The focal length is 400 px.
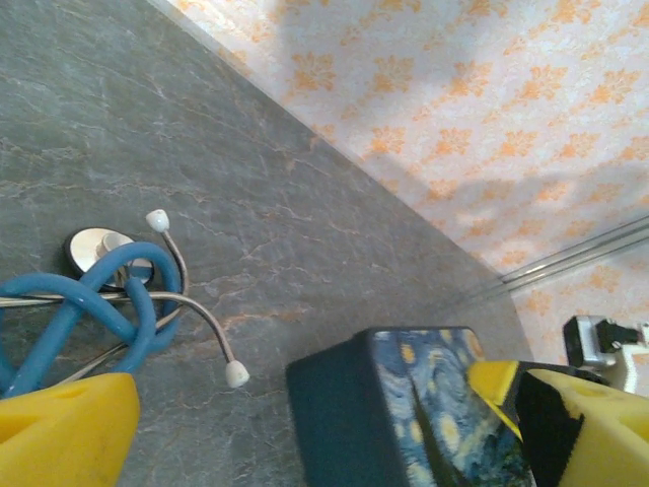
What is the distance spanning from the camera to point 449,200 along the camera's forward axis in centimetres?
64.7

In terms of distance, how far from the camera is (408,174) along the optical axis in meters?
0.593

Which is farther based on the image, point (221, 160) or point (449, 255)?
point (449, 255)

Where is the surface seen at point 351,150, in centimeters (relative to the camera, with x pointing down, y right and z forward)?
(-12.8, 4.3, 54.3)

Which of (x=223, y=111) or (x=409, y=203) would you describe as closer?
(x=223, y=111)

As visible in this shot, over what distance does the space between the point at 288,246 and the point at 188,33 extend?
223mm

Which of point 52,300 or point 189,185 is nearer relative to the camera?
point 52,300

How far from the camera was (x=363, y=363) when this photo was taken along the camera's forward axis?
0.229 m

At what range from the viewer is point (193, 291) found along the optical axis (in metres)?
0.248

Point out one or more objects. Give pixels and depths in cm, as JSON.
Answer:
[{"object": "blue stethoscope", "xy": [150, 294], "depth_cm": 20.8}]

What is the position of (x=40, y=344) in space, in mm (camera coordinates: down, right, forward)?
(40, -112, 158)

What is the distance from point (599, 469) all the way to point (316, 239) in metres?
0.314

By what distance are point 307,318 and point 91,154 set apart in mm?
187

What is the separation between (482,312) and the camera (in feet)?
2.042

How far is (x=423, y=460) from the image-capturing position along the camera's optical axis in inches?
8.50

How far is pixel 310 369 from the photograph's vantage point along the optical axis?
25.6cm

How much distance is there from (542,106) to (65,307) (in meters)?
0.564

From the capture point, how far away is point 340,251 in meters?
0.395
